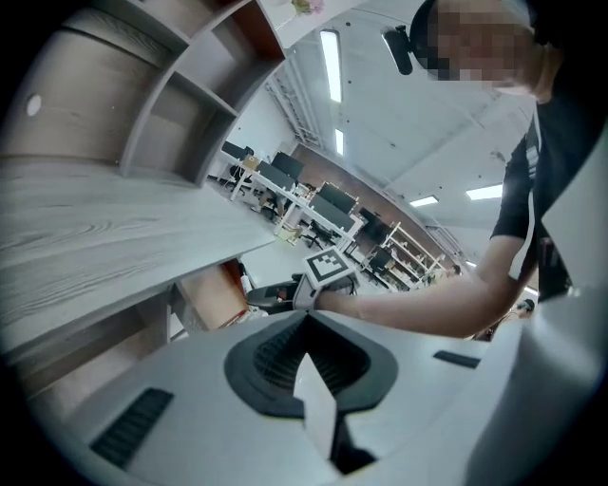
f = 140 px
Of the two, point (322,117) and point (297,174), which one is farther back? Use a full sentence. Between point (322,117) and point (297,174), the more distant from the lens is point (322,117).
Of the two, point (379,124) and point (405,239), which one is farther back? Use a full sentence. Between point (379,124) and point (405,239), the more distant from the lens is point (405,239).
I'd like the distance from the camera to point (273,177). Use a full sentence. Point (273,177) has a depth from the camera of 2.10 m.
